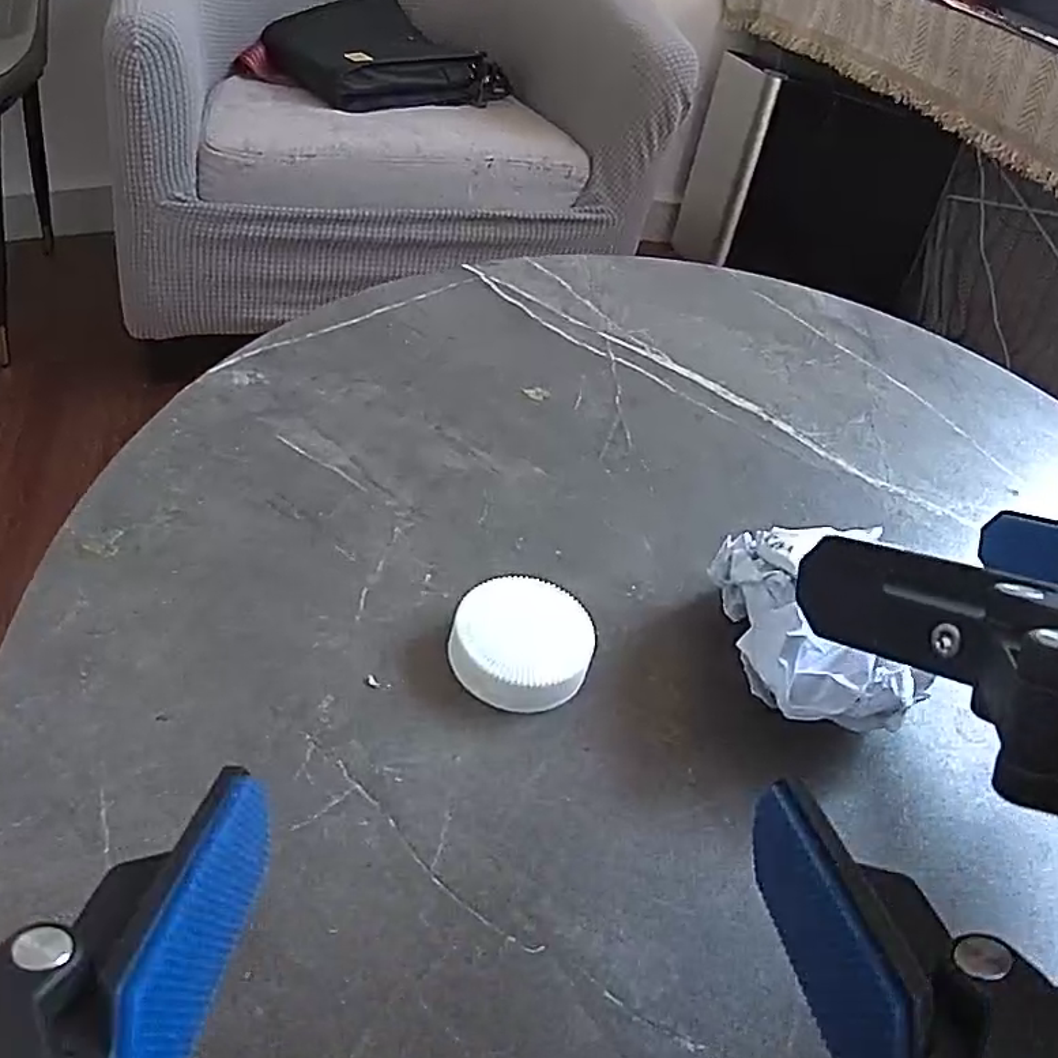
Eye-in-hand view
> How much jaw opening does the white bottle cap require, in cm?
3.1
